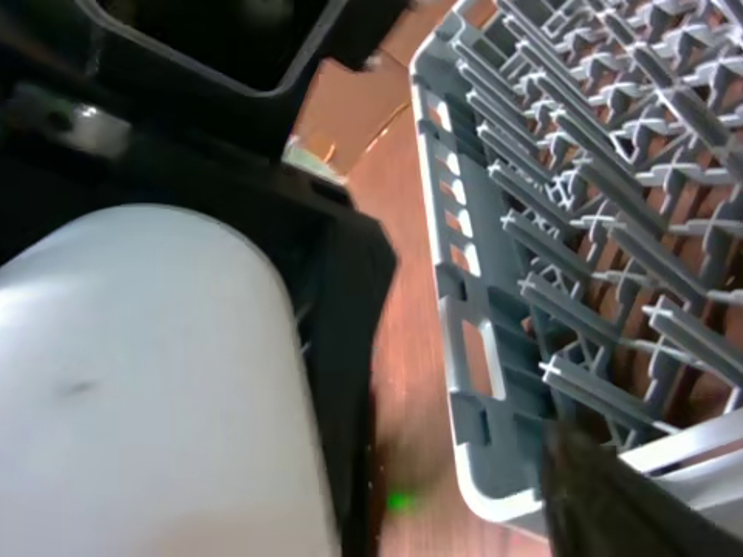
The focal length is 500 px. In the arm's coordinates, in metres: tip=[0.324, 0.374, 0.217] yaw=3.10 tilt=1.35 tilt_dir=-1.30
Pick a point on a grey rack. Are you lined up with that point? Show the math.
Grey rack: at (607, 109)
Spot straight below the gripper: (362, 460)
Offset right in the image ≈ 0.032 m
Offset up in the image ≈ 0.328 m
Image right, in the arm's axes = (cos(yaw), sin(yaw)) = (cos(3.10), sin(3.10)) = (-0.999, 0.042)
Image up, in the arm's axes = (-sin(yaw), cos(yaw)) = (-0.042, -0.999)
Move = offset right × image right + offset up × image up = 0.032 × (-0.999, 0.042) + 0.328 × (-0.042, -0.999) = (-0.046, -0.326) m
New position = tip + move = (0.324, 0.374) + (-0.046, -0.326) = (0.278, 0.048) m
Length of the move = √((-0.046)² + (-0.326)²) = 0.329 m
Lined up (within 0.02 m)? 0.329 ≥ 0.02, so no
